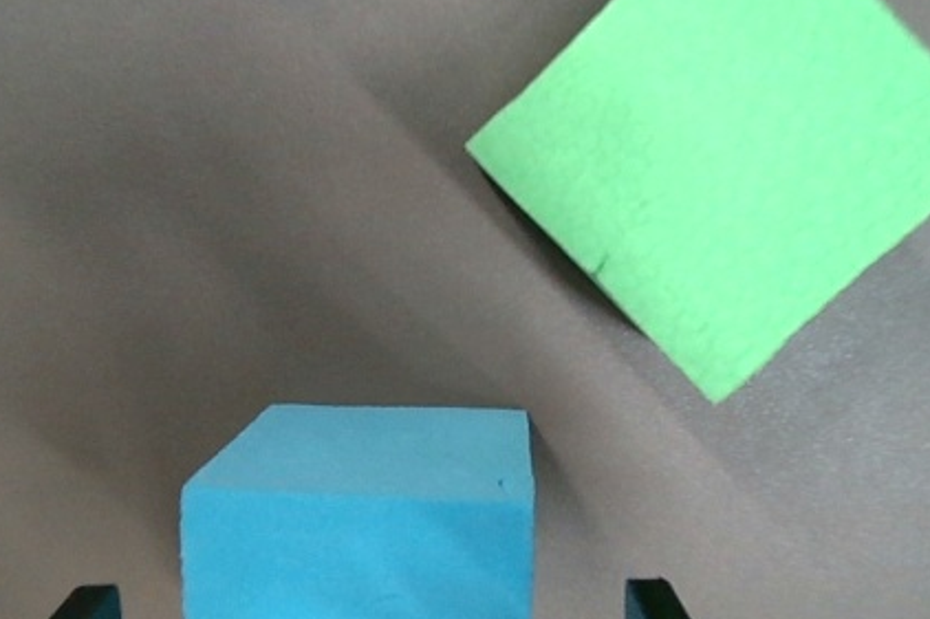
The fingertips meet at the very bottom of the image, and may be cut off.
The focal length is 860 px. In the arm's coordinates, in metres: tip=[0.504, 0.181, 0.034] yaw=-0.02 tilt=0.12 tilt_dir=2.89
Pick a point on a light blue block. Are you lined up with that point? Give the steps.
Light blue block: pixel (355, 536)
Spot straight below the gripper: (376, 595)
Offset right in the picture ≈ 0.001 m
Offset up in the picture ≈ 0.020 m
Picture right, in the arm's axes = (cos(yaw), sin(yaw)) = (cos(-0.02), sin(-0.02)) = (1.000, -0.020)
Picture up, in the arm's axes = (-sin(yaw), cos(yaw)) = (0.020, 1.000)
Move = offset right × picture right + offset up × picture up = 0.001 × (1.000, -0.020) + 0.020 × (0.020, 1.000) = (0.001, 0.020) m
Target = tip + move = (0.504, 0.181) + (0.001, 0.020) = (0.505, 0.201) m
Distance to move = √(0.001² + 0.020²) = 0.02002 m
Lined up (within 0.02 m)? 0.02002 ≥ 0.02, so no
